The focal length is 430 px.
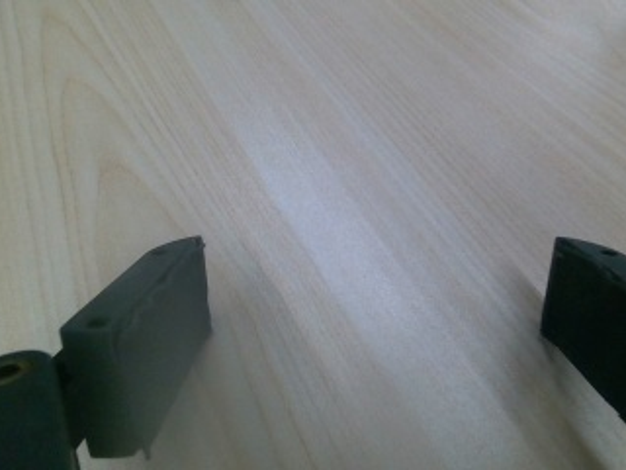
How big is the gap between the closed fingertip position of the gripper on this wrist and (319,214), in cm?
1.9

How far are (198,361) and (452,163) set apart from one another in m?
0.088

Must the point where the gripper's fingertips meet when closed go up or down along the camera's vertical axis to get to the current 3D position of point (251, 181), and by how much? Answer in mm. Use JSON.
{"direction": "up", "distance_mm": 22}

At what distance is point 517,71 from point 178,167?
115 millimetres

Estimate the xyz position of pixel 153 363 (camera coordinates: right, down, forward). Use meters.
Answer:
(-0.025, 0.020, 0.069)

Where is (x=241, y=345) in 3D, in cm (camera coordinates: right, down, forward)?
(-1.7, 2.6, 10.2)

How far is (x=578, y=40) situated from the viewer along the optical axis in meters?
0.146

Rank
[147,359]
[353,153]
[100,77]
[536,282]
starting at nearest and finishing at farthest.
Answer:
[147,359]
[536,282]
[353,153]
[100,77]

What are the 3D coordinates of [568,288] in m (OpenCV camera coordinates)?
(0.048, 0.010, 0.077)

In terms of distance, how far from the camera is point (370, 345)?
9.9 cm

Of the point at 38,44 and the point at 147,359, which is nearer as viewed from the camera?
the point at 147,359

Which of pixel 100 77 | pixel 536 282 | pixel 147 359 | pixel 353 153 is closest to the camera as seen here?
pixel 147 359

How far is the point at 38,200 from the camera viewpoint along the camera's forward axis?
12.6 cm

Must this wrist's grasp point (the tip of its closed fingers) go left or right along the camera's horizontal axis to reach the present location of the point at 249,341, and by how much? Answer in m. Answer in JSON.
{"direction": "left", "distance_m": 0.030}

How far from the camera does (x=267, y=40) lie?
15.5cm

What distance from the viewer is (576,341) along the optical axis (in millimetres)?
76

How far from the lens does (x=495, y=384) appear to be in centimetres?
9.3

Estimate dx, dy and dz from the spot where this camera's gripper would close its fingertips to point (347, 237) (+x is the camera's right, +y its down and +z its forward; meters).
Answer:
(-0.006, -0.006, 0.002)

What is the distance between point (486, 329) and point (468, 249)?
22mm

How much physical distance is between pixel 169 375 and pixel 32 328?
0.055m

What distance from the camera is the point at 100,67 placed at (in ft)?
0.500

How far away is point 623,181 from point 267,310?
0.350 ft

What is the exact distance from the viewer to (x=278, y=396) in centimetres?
9.5

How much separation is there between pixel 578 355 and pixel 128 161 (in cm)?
12.7

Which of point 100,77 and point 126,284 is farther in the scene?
point 100,77

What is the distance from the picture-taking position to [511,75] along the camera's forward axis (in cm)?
14.0

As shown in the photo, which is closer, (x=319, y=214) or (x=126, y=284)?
(x=126, y=284)
